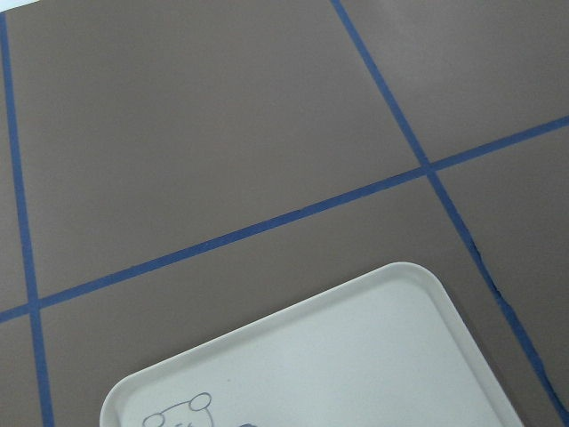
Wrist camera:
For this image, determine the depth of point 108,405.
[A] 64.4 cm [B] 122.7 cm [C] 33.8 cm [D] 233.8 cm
[C] 33.8 cm

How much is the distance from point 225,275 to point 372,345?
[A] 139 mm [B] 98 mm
[A] 139 mm

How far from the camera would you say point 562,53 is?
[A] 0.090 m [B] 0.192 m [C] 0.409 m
[C] 0.409 m

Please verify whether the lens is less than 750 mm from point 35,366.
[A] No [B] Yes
[B] Yes

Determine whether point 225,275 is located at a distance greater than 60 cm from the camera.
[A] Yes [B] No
[B] No

